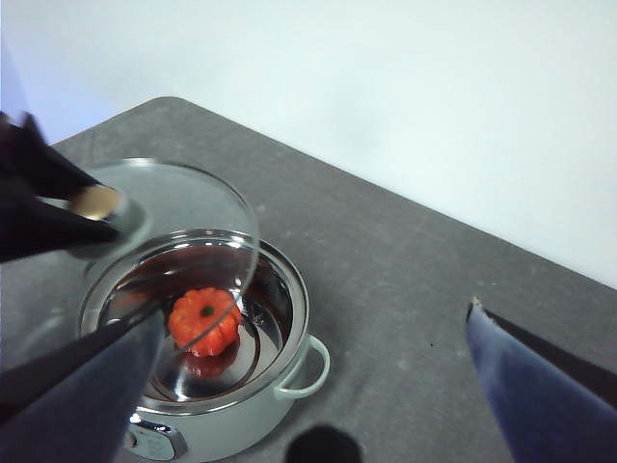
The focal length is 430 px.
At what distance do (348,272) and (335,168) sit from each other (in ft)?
0.938

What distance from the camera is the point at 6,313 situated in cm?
59.0

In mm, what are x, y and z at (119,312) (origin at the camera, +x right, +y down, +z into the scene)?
(-228, 95, 504)

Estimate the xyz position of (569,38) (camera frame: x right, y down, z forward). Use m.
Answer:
(0.336, -0.255, 0.578)

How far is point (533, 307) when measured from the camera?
2.253ft

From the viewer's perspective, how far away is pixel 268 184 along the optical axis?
2.773 ft

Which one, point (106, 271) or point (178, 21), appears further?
point (178, 21)

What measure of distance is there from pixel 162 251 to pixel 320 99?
460 mm

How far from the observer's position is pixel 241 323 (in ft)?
1.850

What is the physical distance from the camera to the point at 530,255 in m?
0.772

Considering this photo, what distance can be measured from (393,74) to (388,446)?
566 mm

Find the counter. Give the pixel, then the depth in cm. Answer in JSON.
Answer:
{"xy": [415, 281], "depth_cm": 70.4}

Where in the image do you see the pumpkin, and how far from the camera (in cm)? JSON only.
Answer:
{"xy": [204, 321], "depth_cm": 49.2}

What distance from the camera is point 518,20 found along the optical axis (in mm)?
598

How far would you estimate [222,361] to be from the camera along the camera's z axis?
0.524 meters

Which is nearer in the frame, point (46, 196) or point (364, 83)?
point (46, 196)

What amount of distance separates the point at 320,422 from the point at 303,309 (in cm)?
15.1

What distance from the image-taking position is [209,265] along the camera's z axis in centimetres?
55.9

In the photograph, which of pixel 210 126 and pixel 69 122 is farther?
pixel 69 122
